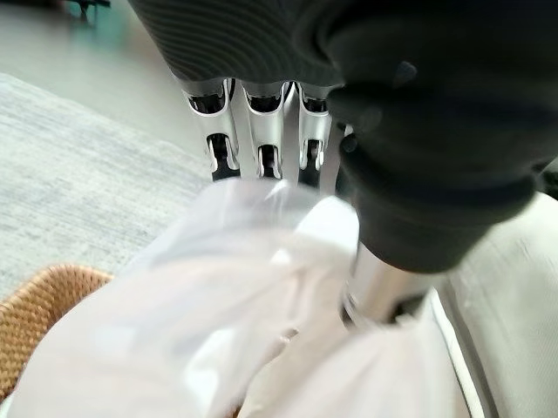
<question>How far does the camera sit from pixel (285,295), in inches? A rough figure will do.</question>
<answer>About 6 inches.</answer>
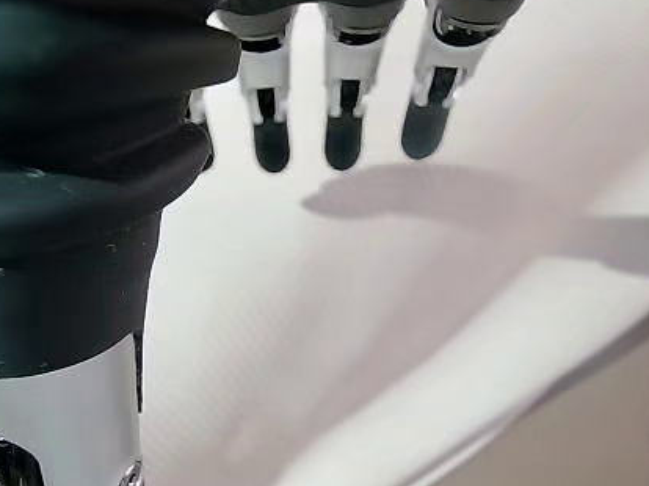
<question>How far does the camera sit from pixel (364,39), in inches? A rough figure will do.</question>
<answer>About 6 inches.</answer>
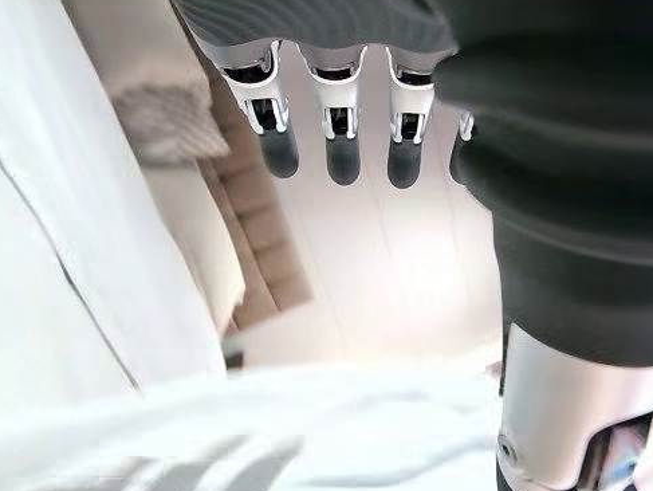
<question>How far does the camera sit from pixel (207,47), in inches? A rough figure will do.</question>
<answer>About 4 inches.</answer>
